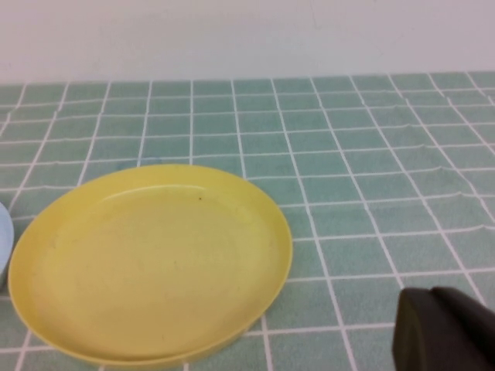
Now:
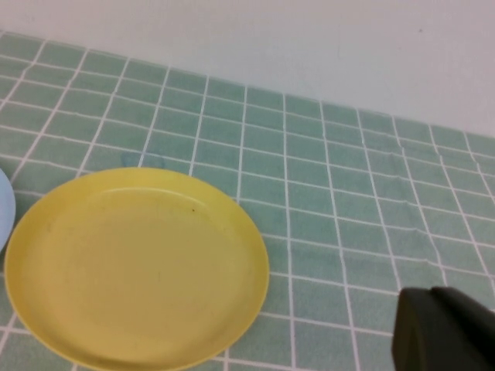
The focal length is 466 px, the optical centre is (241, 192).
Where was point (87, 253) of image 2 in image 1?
[96, 260]
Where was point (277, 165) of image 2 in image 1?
[278, 142]
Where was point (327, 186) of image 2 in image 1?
[336, 149]
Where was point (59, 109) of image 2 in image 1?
[48, 139]
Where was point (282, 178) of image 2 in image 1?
[287, 152]
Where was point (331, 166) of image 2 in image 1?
[335, 131]
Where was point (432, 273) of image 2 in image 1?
[470, 204]
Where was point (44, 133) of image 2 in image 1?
[36, 162]
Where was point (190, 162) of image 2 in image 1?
[189, 157]
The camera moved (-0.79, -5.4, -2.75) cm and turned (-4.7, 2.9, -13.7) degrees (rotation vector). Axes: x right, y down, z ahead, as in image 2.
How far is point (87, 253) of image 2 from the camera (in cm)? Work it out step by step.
In image 1: (96, 260)
Lens distortion: small
Without the rotation = (96, 260) rotated by (4.7, -2.9, 13.7) degrees = (63, 183)
Shift in y = 183 - 253 = -70 px
Pixels from centre = 183 - 192 = -9 px
Depth = (focal length * move down - pixels from centre * move ahead) / shift = (466 * (-5.4) - (-9) * (-2.75)) / (-70) = (-2516.4 - 24.75) / (-70) = -2541.15 / (-70) = 36.3 cm
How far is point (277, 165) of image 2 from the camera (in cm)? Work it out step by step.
In image 1: (278, 142)
Lens distortion: small
Without the rotation = (278, 142) rotated by (4.7, -2.9, 13.7) degrees = (270, 111)
Shift in y = 111 - 165 = -54 px
Pixels from centre = 111 - 192 = -81 px
Depth = (focal length * move down - pixels from centre * move ahead) / shift = (466 * (-5.4) - (-81) * (-2.75)) / (-54) = (-2516.4 - 222.75) / (-54) = -2739.15 / (-54) = 50.7 cm
